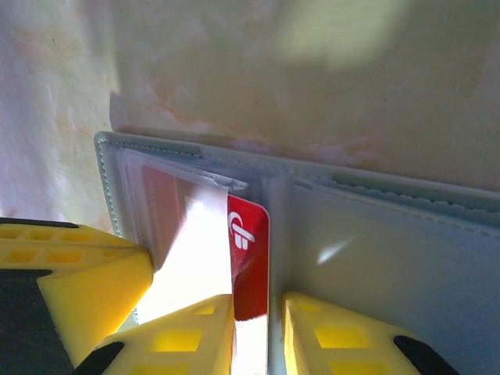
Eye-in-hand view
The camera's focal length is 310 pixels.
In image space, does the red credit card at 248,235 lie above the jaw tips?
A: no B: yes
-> B: yes
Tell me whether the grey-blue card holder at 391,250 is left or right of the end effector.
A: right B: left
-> A: right
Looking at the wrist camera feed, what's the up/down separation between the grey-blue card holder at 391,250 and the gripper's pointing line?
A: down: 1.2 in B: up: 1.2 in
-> B: up: 1.2 in
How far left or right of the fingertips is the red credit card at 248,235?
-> Left: 0.1 in.
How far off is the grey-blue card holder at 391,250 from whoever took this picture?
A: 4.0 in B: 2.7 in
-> B: 2.7 in
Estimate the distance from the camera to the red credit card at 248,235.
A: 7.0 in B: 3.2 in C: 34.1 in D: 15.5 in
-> B: 3.2 in
